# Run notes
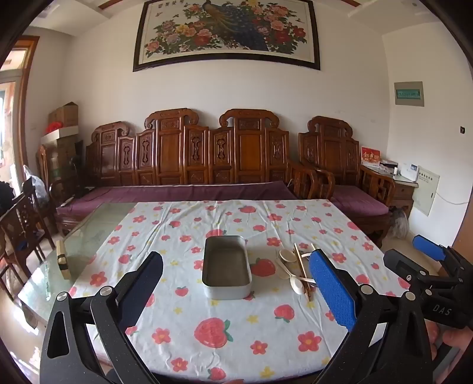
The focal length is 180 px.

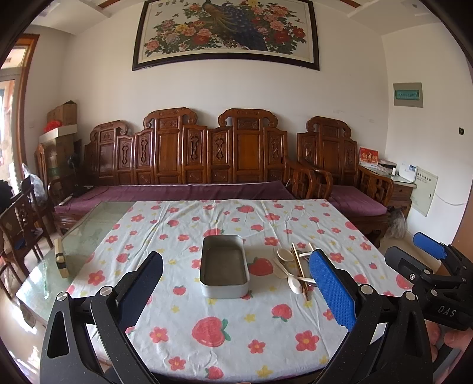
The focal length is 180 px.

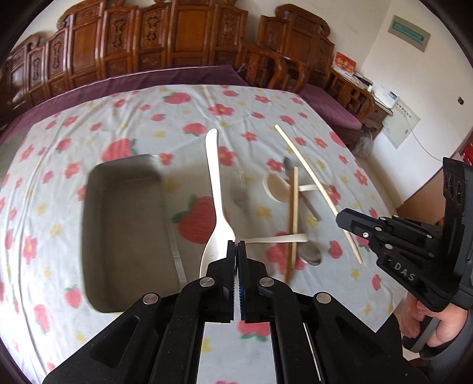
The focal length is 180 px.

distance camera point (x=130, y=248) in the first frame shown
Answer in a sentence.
From the lens, point (x=130, y=248) in the first frame shown is about 56.4 cm away.

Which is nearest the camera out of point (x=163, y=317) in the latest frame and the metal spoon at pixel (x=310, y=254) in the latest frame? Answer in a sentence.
Depth-wise, of point (x=163, y=317) in the latest frame and the metal spoon at pixel (x=310, y=254) in the latest frame, the nearer is point (x=163, y=317) in the latest frame.

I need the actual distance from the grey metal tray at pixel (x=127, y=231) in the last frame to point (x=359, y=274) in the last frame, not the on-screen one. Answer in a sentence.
From the grey metal tray at pixel (x=127, y=231) in the last frame to point (x=359, y=274) in the last frame it is 40.2 cm.

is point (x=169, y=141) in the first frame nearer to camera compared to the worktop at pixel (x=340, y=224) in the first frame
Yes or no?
No

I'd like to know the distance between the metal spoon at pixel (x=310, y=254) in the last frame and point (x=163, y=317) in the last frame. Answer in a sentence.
Point (x=163, y=317) in the last frame lies at a distance from the metal spoon at pixel (x=310, y=254) in the last frame of about 25.4 cm.

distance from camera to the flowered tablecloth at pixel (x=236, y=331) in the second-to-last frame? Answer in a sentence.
The image puts the flowered tablecloth at pixel (x=236, y=331) in the second-to-last frame at a depth of 32.2 cm.

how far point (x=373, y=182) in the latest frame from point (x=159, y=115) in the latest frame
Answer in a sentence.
distance from point (x=373, y=182) in the latest frame to point (x=159, y=115) in the latest frame is roughly 173.1 cm

